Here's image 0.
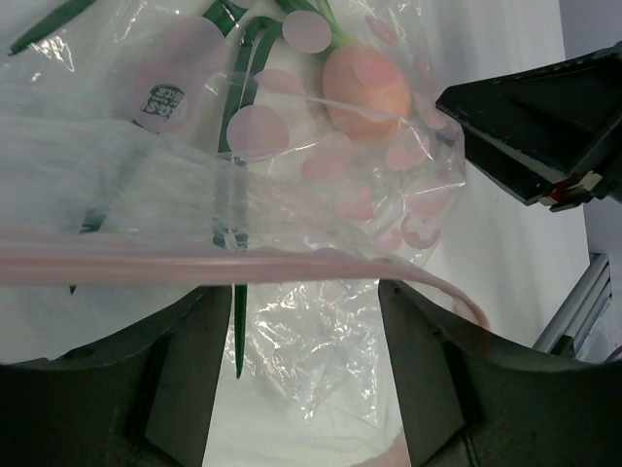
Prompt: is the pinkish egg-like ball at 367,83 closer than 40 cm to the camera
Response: Yes.

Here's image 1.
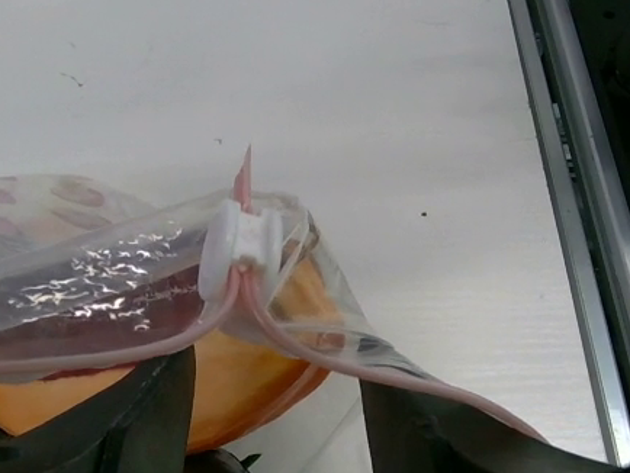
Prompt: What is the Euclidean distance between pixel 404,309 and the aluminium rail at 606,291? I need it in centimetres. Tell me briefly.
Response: 9.9 cm

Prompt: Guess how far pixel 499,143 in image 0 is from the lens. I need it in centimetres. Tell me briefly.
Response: Maybe 20.4 cm.

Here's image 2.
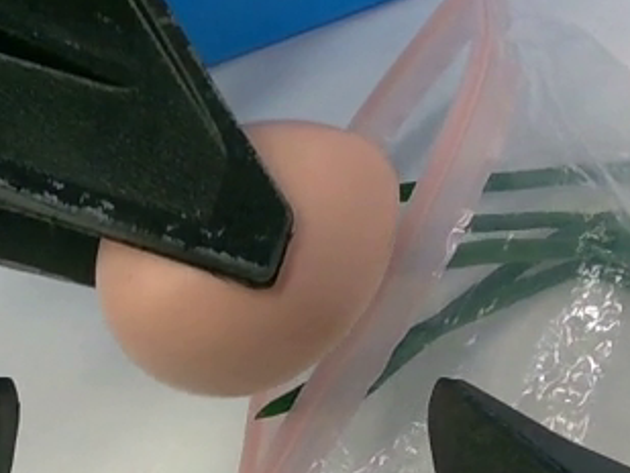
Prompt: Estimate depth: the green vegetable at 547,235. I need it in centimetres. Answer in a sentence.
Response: I'd say 30.0 cm.

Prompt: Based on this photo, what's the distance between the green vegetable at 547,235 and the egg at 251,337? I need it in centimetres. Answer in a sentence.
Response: It comes to 19.6 cm.

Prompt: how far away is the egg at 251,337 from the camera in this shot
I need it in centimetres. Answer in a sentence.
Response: I'd say 12.9 cm.

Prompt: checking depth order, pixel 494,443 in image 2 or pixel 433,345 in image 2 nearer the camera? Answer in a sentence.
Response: That would be pixel 494,443 in image 2.

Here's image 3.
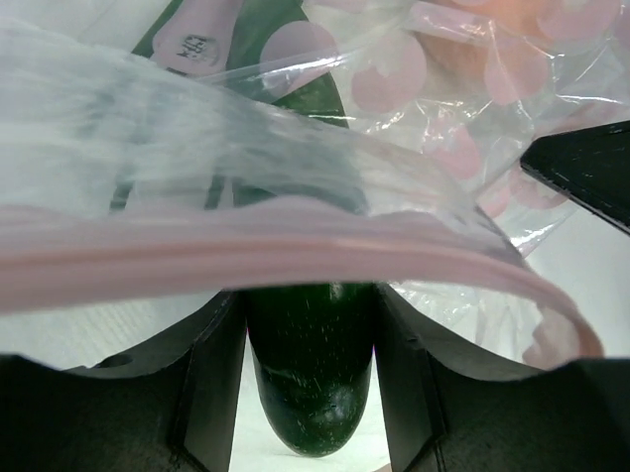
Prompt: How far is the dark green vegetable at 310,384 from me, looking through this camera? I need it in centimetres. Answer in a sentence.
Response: It's about 11.6 cm away.

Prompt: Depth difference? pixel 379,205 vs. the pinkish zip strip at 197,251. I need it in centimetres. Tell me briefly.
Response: 3.2 cm more distance.

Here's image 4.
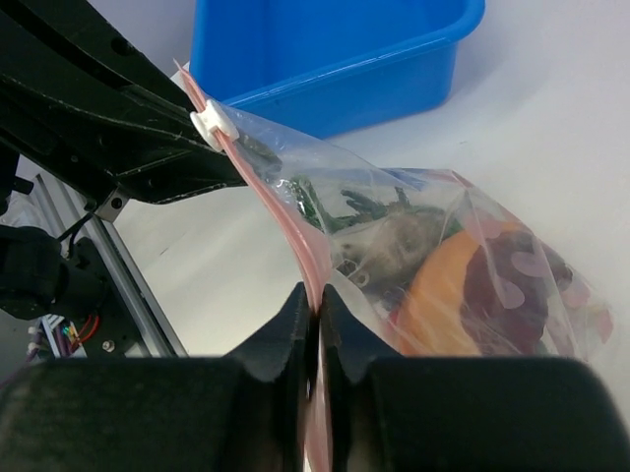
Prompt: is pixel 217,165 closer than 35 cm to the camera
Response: Yes.

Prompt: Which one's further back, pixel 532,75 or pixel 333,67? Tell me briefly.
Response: Probably pixel 532,75.

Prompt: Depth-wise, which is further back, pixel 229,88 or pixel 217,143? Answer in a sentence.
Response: It would be pixel 229,88.

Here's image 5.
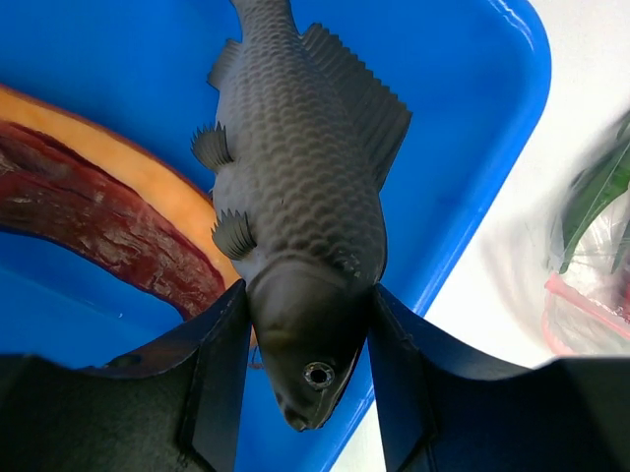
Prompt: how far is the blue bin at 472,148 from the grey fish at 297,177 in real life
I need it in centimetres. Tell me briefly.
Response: Just about 12.8 cm.

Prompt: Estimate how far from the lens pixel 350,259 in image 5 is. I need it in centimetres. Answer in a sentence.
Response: Pixel 350,259 in image 5 sits about 11.6 cm away.

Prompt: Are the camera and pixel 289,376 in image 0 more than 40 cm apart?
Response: No.

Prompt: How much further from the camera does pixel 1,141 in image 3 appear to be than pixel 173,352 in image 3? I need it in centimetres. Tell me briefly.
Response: Roughly 5.5 cm farther from the camera.

